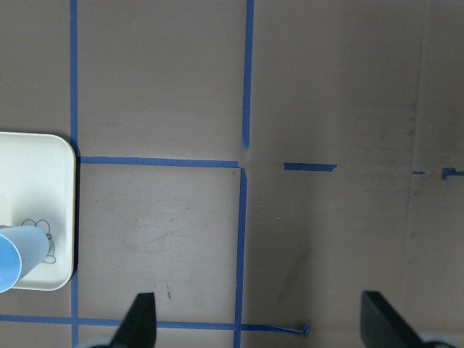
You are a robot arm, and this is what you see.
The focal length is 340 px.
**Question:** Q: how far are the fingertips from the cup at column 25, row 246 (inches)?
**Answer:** Approximately 14.7 inches.

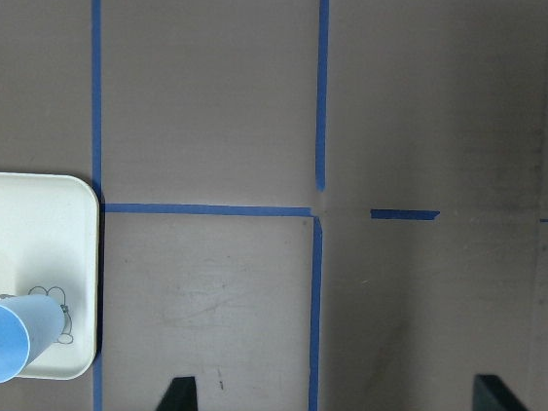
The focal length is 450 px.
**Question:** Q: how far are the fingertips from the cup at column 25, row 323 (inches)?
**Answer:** Approximately 14.6 inches.

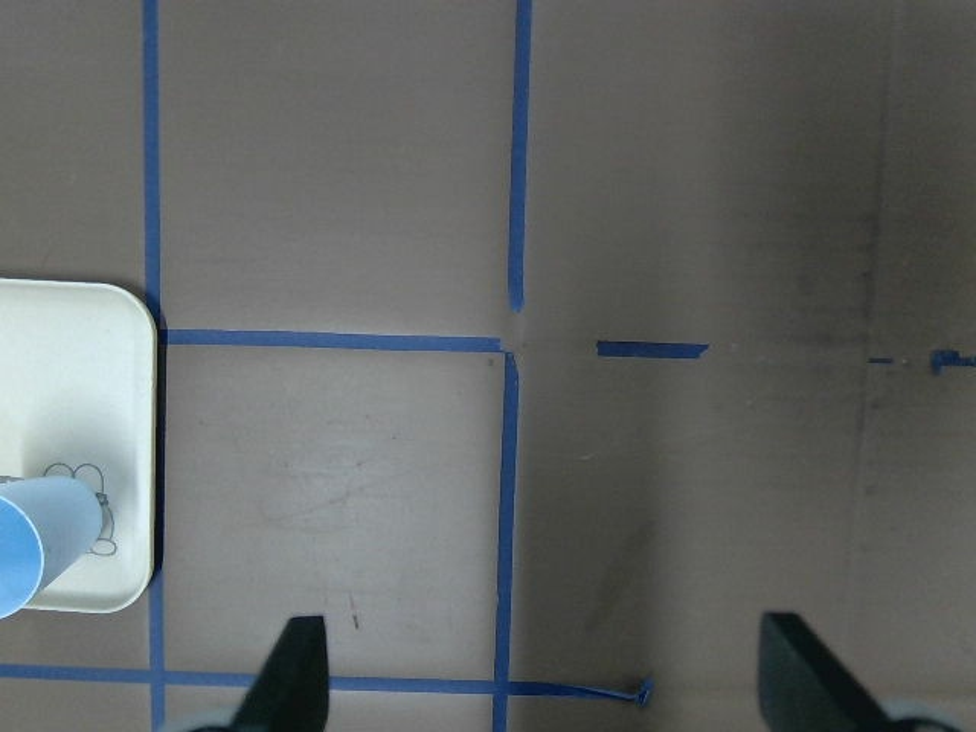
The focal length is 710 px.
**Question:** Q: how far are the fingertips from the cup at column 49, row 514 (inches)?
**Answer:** Approximately 14.9 inches.

